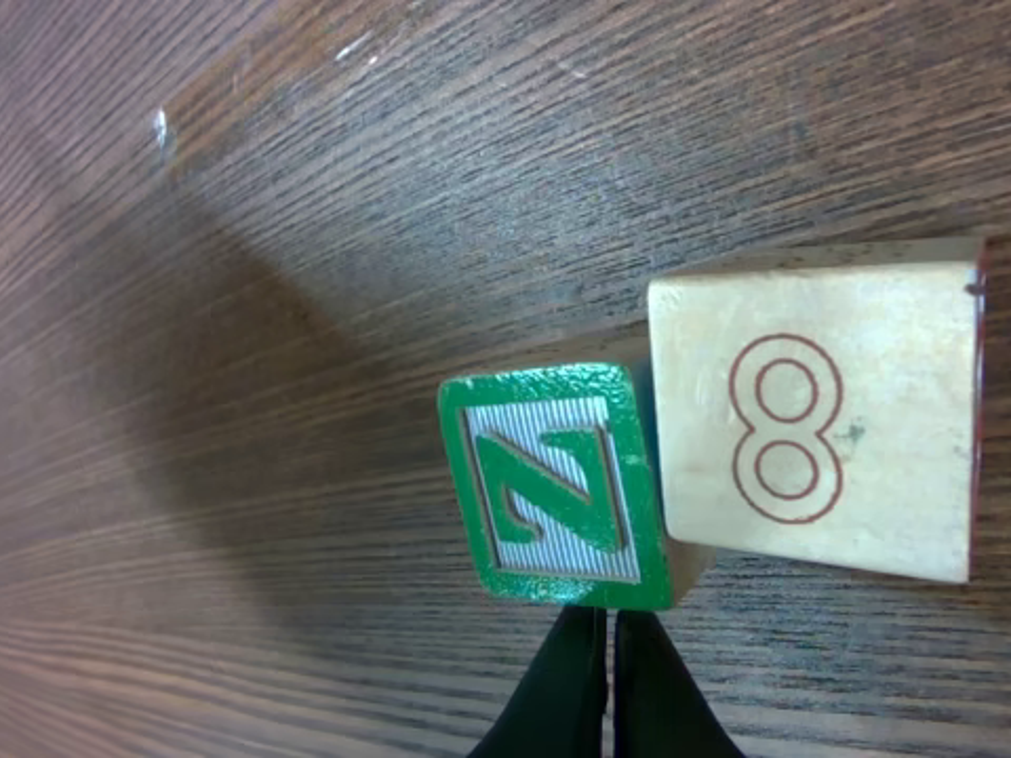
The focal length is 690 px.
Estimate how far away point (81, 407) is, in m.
0.210
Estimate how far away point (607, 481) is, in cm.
7.5
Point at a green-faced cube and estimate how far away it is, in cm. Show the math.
Position in the image: (546, 430)
Edge pixels: (545, 369), (604, 606)
Apparent size = √((604 − 545)² + (606 − 369)²) = 244 px
Real size ≈ 2.9 cm
Depth = focal length × real size / apparent size = 690 × 2.9 / 244 = 8.2 cm
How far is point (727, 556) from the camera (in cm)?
10.6
